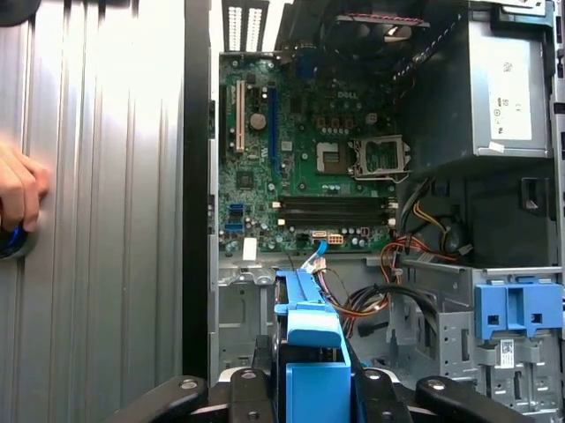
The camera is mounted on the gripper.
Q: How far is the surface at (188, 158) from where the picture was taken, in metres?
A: 0.267 metres
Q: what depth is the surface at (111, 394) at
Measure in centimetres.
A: 41.5 centimetres
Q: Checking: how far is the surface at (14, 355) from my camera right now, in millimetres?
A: 401 millimetres
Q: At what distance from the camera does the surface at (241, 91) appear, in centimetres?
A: 41.8 centimetres
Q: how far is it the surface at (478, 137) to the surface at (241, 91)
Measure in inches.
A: 10.3 inches
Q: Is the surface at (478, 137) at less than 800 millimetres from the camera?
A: Yes
